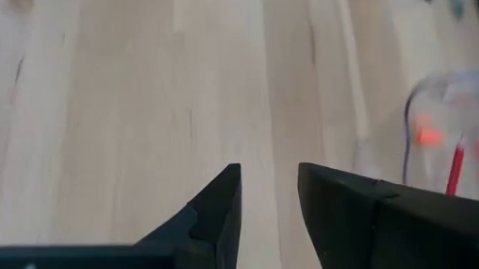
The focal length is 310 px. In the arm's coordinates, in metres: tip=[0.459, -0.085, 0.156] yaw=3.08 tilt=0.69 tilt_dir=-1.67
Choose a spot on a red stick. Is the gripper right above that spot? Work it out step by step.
Red stick: at (459, 154)
Going straight down, the gripper lands at: (252, 210)
Error right in the image ≈ 0.195 m
Error up in the image ≈ 0.052 m
Image right, in the arm's axes = (cos(yaw), sin(yaw)) = (cos(3.08), sin(3.08)) = (-0.998, 0.062)
Image up, in the arm's axes = (-sin(yaw), cos(yaw)) = (-0.062, -0.998)
Move = error right * image right + error up * image up = 0.195 * (-0.998, 0.062) + 0.052 * (-0.062, -0.998) = (-0.198, -0.040) m
Target = tip + move = (0.459, -0.085) + (-0.198, -0.040) = (0.261, -0.125) m
Distance to move = sqrt((-0.198)^2 + (-0.040)^2) = 0.202 m
Lined up (within 0.02 m)? 0.202 >= 0.02, so no
